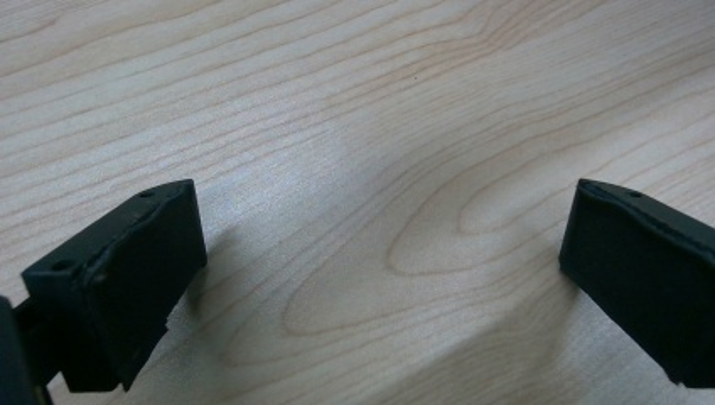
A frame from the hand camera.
Measured from the camera, the spot at pixel <56, 205> is 3.8 inches away.
The depth of the spot at pixel <589, 356> is 3.4 inches.
The picture puts the spot at pixel <230, 265> at a depth of 3.6 inches.
The camera sees the spot at pixel <452, 205> at a depth of 3.9 inches.
Of the pair the spot at pixel <454, 211> and the spot at pixel <624, 59>, the one farther out is the spot at pixel <624, 59>.
The distance from the camera to the spot at pixel <378, 286> comes out to 3.6 inches.
